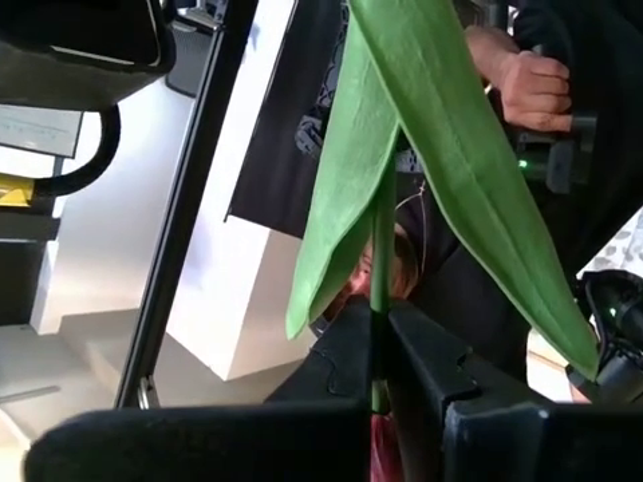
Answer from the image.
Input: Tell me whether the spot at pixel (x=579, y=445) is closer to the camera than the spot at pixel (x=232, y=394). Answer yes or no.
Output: yes
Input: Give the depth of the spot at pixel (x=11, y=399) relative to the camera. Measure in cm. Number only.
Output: 296
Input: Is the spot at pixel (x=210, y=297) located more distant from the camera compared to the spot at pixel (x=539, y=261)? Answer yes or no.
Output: yes
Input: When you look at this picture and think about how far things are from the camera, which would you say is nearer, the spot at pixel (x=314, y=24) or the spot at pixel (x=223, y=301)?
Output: spot at pixel (x=314, y=24)
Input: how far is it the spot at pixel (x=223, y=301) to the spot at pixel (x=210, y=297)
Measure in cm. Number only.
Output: 13
